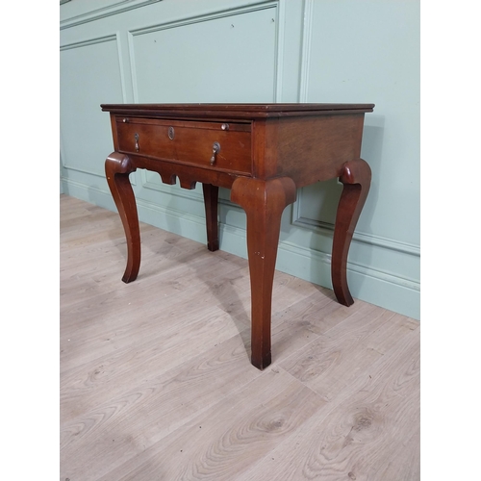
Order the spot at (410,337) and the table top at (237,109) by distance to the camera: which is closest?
table top at (237,109)
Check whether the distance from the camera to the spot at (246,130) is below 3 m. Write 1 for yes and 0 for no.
1
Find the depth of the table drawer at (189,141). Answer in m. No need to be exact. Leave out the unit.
1.9
